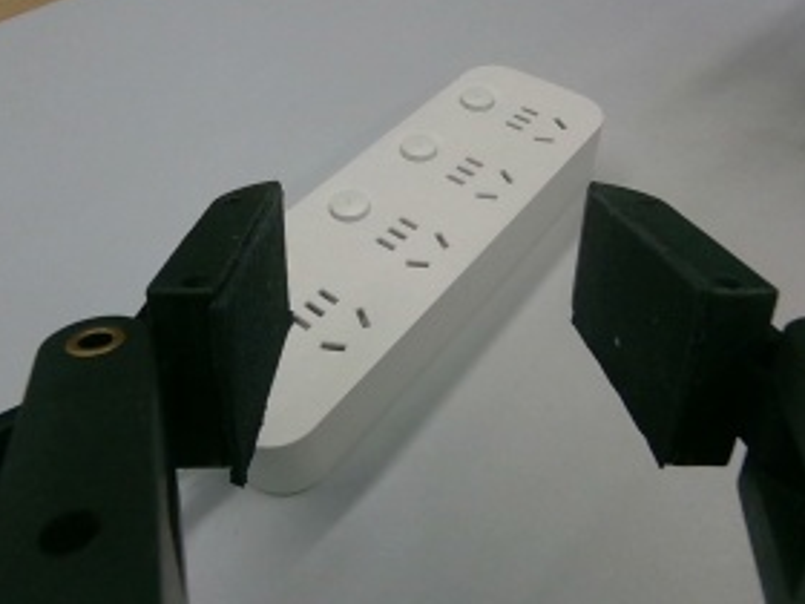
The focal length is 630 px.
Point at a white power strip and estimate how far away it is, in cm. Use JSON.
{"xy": [409, 234], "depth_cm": 22.3}
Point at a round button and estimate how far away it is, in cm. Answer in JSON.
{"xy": [352, 205], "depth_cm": 23.0}
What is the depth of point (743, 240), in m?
0.26
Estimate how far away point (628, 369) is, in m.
0.10
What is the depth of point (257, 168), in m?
0.29
